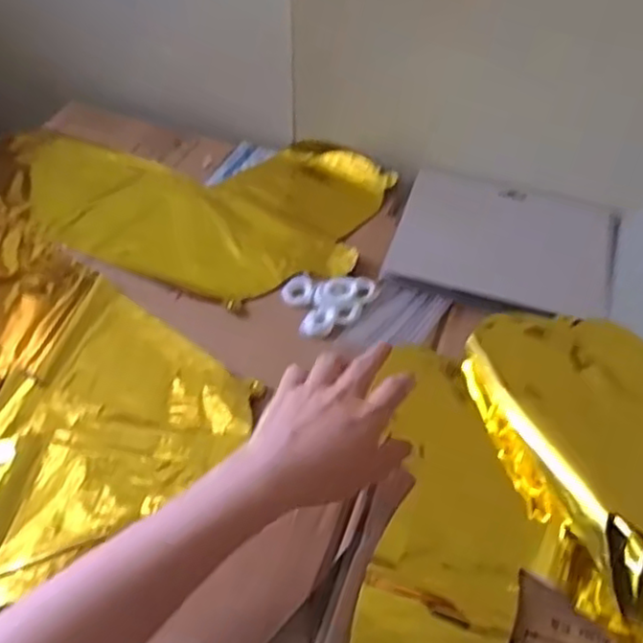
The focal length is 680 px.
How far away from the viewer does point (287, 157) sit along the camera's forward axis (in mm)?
751

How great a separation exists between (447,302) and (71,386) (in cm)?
32.0

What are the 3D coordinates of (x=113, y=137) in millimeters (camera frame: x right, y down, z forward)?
(-233, -203, 798)

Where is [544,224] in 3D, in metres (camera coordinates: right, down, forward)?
(0.229, -0.095, 0.698)

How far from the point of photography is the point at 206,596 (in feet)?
1.384

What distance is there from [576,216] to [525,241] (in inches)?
2.15

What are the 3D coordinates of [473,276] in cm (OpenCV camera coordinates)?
(16.3, -4.4, 72.2)

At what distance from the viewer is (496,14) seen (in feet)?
2.149

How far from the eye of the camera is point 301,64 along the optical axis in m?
0.690

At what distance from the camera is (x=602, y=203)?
0.675 m

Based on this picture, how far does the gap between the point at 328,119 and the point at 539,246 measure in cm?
25.2

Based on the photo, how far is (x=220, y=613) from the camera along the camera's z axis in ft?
1.368

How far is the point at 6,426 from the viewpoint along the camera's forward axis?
507 mm

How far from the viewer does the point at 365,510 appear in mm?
466

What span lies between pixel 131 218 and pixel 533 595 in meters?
0.484

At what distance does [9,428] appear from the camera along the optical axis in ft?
1.658
